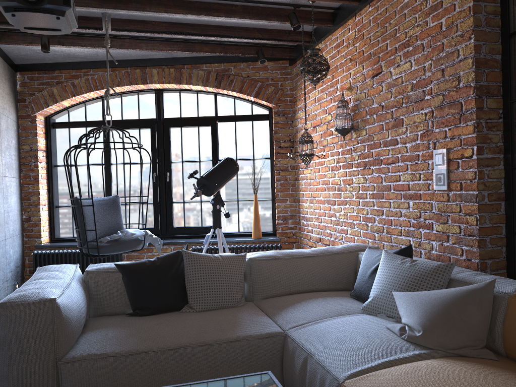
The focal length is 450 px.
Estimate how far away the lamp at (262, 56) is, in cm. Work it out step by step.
Edges: (260, 45), (261, 64)
Physical size: about 21.1 cm
Size in the image = sqrt((261 - 260)^2 + (64 - 45)^2) = 19 px
Depth = focal length * physical size / size in the image = 450 * 21.1 / 19 = 499.7 cm
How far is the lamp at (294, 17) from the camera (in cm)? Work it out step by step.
Edges: (291, 11), (297, 30)
Physical size: about 17.3 cm
Size in the image = sqrt((297 - 291)^2 + (30 - 11)^2) = 20 px
Depth = focal length * physical size / size in the image = 450 * 17.3 / 20 = 389.2 cm
